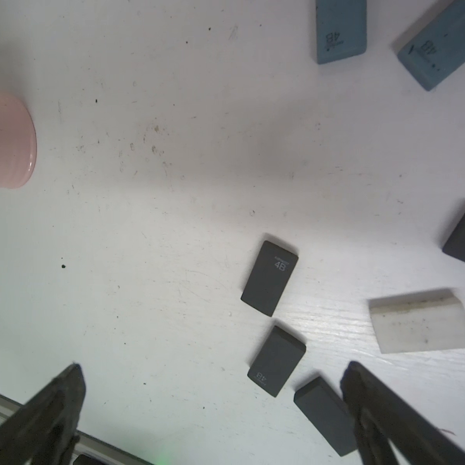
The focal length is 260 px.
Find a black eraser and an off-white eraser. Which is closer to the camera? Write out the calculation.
Black eraser: pixel (276, 260), depth ≈ 17.5 cm
Off-white eraser: pixel (413, 326), depth ≈ 14.9 cm
Comparison: 14.9 < 17.5
Closer to the camera: off-white eraser
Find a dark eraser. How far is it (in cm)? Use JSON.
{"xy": [281, 352], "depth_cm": 18.3}
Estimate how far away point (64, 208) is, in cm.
25.9
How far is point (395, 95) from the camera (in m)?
0.143
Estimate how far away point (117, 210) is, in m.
0.233
